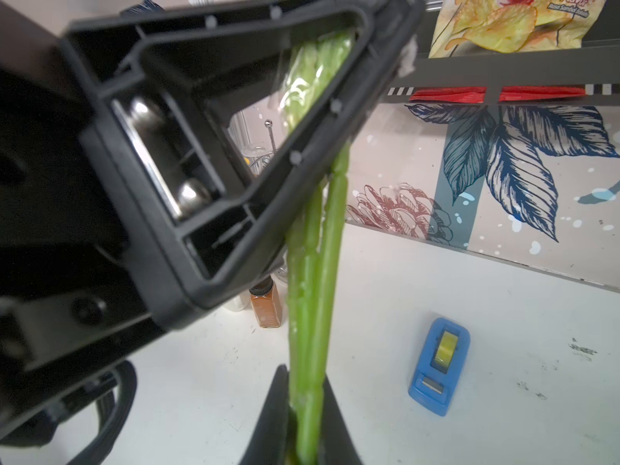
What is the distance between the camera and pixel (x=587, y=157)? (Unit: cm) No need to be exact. 45 centimetres
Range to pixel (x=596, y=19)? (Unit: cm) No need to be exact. 31 centimetres
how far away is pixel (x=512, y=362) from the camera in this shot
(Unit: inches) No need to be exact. 16 inches
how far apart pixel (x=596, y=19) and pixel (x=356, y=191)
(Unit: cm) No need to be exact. 46 centimetres
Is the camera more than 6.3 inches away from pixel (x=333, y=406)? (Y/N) N
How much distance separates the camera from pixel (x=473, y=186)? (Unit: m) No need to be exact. 0.56 metres
